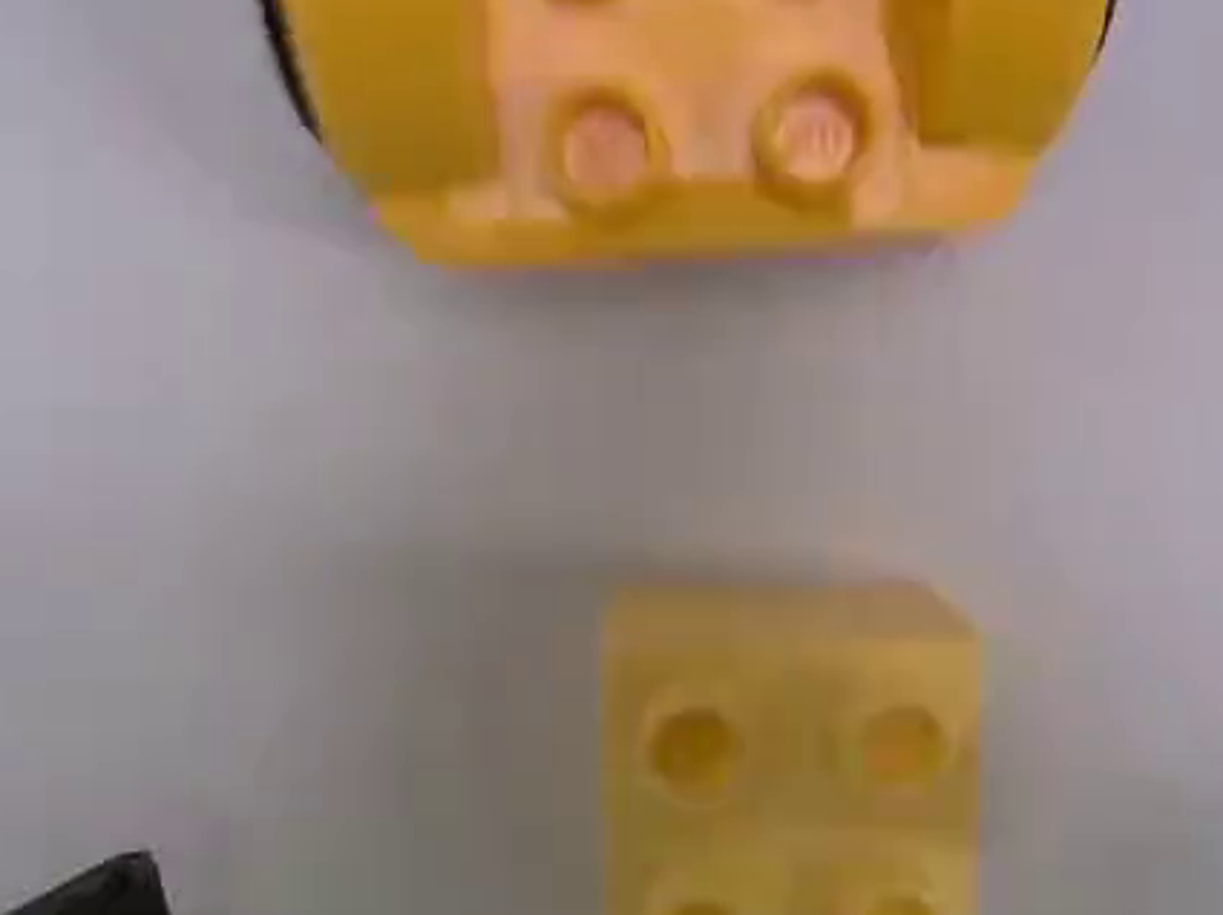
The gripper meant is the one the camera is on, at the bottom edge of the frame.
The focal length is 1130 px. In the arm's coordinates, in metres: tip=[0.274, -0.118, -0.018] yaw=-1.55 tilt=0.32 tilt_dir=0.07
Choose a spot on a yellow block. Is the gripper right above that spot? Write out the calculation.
Yellow block: pixel (792, 824)
Going straight down, the gripper lands at: (721, 913)
Gap right in the image ≈ 0.005 m
Gap up in the image ≈ 0.009 m
Image right, in the arm's axes = (cos(yaw), sin(yaw)) = (cos(-1.55), sin(-1.55)) = (0.021, -1.000)
Image up, in the arm's axes = (-sin(yaw), cos(yaw)) = (1.000, 0.021)
Move = gap right · image right + gap up · image up = 0.005 · (0.021, -1.000) + 0.009 · (1.000, 0.021) = (0.009, -0.005) m
Target = tip + move = (0.274, -0.118) + (0.009, -0.005) = (0.283, -0.123) m
Length of the move = √(0.009² + (-0.005)²) = 0.010 m
Lined up (within 0.02 m)? 0.010 < 0.02, so yes
